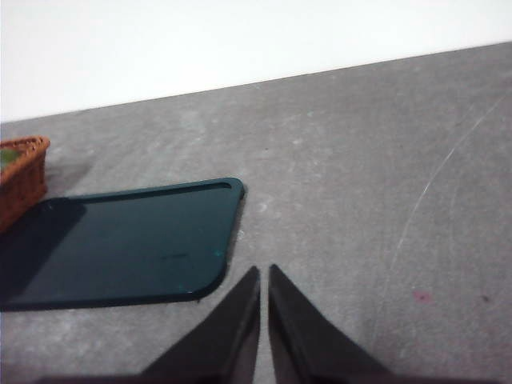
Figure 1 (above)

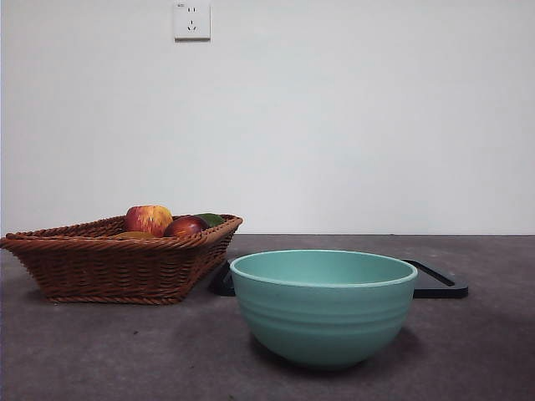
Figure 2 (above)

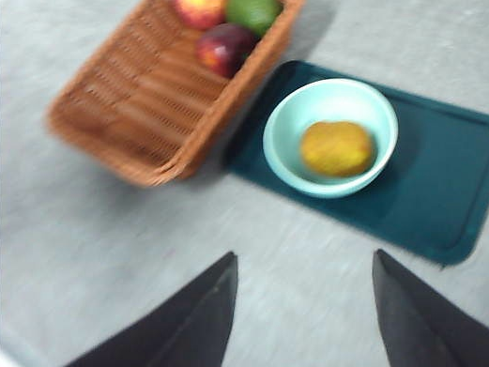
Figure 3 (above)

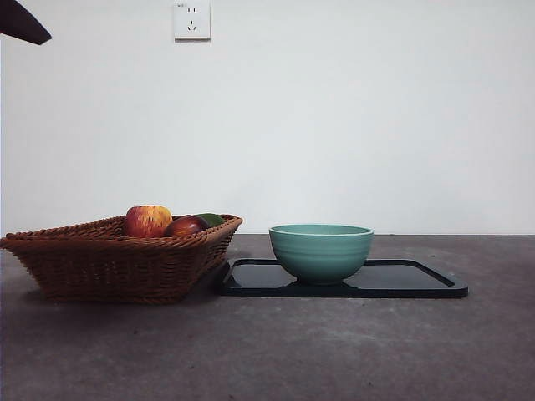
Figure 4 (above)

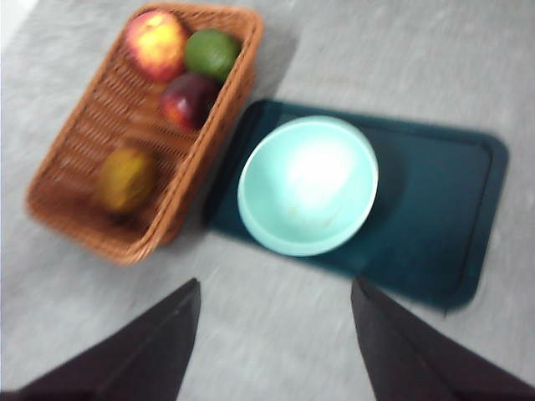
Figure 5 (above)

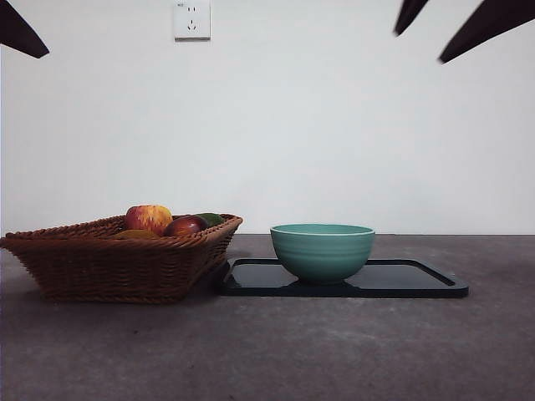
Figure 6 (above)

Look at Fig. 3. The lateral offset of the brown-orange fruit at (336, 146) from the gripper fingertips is 31 mm right.
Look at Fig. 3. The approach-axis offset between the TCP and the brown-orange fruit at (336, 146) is 271 mm.
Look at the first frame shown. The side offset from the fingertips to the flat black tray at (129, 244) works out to 128 mm left.
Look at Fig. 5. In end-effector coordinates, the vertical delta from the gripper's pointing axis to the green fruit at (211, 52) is 73 mm up.
